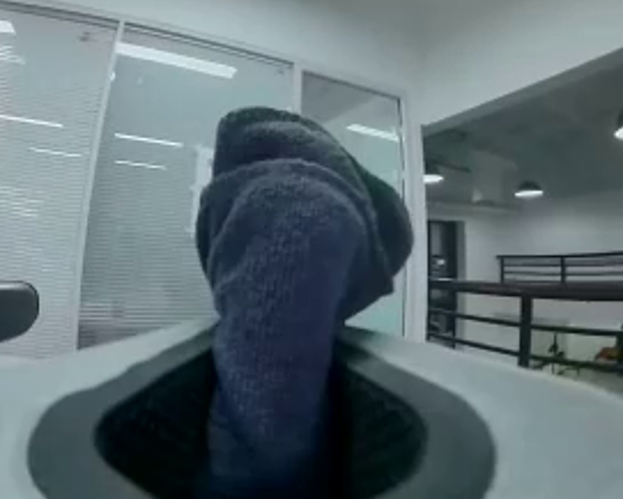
**How far off is the spot at (486, 26) from whoever took this picture, in m?**
From the lens, the spot at (486, 26) is about 2.14 meters away.

**13 meters: is the spot at (522, 178) farther than that from the camera? (yes/no)**
no

**From the camera's point of view, which is nearer: the spot at (454, 265) or the cloth @ (290, 260)?**
Looking at the spot at (454, 265) and the cloth @ (290, 260), what sits nearer the lens is the cloth @ (290, 260).

